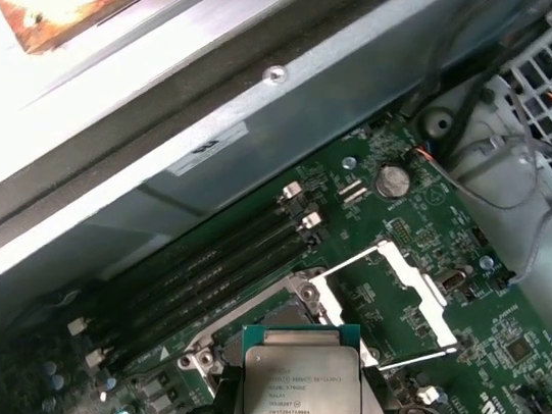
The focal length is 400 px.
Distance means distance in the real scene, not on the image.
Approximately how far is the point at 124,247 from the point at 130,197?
83mm

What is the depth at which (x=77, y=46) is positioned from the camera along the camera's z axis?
0.28m

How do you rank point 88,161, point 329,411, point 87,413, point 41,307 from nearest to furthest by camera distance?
1. point 88,161
2. point 329,411
3. point 41,307
4. point 87,413

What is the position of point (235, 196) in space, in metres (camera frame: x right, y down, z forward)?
(-0.024, -0.006, 0.239)

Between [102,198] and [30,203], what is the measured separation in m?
0.02

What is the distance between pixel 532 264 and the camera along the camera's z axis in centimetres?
25.0

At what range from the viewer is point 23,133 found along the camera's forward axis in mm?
276

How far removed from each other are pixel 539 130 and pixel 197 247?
0.716ft

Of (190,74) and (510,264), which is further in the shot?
(510,264)

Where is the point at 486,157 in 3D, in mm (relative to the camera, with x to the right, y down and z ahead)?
(138, -32, 262)

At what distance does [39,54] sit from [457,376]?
13.44 inches

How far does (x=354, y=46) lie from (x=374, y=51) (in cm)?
5.3

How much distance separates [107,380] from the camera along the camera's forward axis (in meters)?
0.23

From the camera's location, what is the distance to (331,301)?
0.23 metres

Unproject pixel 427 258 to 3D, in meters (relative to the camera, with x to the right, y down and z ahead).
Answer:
(0.090, 0.031, 0.239)

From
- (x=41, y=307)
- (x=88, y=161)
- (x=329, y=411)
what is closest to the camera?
(x=88, y=161)

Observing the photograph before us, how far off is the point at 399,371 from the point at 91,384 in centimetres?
18.2

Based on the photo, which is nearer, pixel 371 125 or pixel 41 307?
pixel 41 307

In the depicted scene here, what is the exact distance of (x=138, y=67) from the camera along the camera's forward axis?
0.28 meters

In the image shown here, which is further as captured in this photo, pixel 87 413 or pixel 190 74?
pixel 87 413

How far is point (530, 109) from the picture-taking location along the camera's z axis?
239 mm

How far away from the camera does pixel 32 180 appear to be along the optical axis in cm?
9.5

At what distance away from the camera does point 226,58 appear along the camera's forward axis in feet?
0.32
